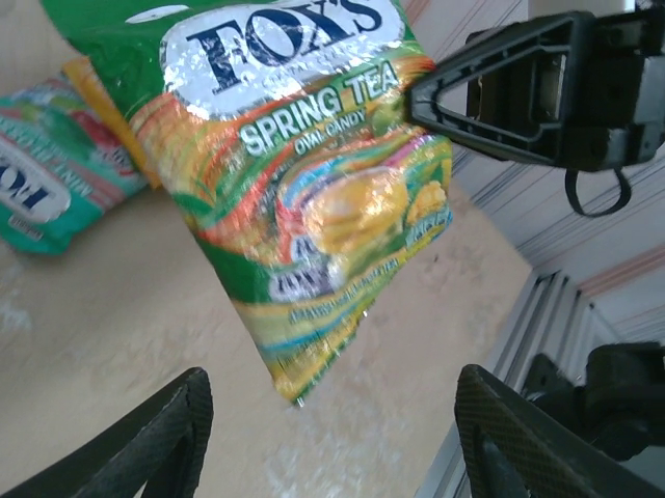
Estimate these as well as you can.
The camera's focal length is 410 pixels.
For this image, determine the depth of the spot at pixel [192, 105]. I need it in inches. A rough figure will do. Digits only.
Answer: 5
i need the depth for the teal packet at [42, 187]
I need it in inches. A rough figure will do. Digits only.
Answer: 11
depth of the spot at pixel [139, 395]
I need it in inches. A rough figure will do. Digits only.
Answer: 11
